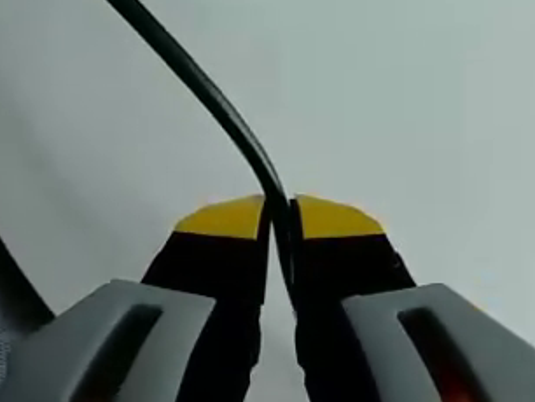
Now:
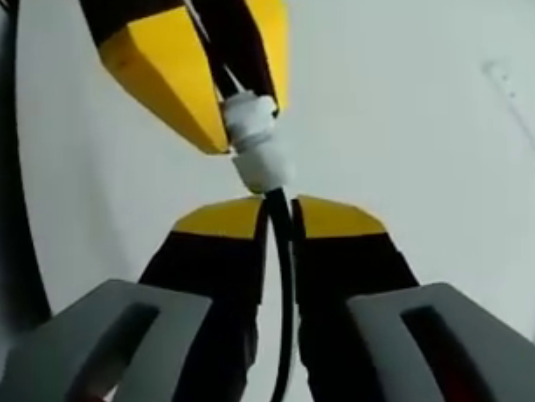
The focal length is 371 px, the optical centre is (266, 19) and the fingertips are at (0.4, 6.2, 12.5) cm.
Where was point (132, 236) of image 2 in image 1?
[82, 184]
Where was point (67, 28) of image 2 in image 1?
out of view
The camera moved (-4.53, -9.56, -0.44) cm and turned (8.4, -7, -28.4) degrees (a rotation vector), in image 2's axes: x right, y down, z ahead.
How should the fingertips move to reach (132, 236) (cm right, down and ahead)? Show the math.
Match in image 1: (82, 184)
Lens distortion: too large to triangulate
Estimated depth ≈ 20.4 cm
Right of the camera ≈ -8.9 cm
Down from the camera ≈ 14.5 cm
Offset = (right, down, depth) - fingertips = (-8.9, 14.5, 20.4) - (0.4, 6.2, 12.5) = (-9.3, 8.3, 7.9) cm
Would closing now pinch that exact spot? no
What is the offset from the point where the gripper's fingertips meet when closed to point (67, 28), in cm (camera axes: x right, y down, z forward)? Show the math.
Match in image 1: out of view, so can't triangulate
Estimated depth ≈ 29.9 cm
Right of the camera ≈ -17.9 cm
Down from the camera ≈ 0.9 cm
Offset = (right, down, depth) - fingertips = (-17.9, 0.9, 29.9) - (0.4, 6.2, 12.5) = (-18.3, -5.3, 17.4) cm
Would closing now pinch that exact spot? no
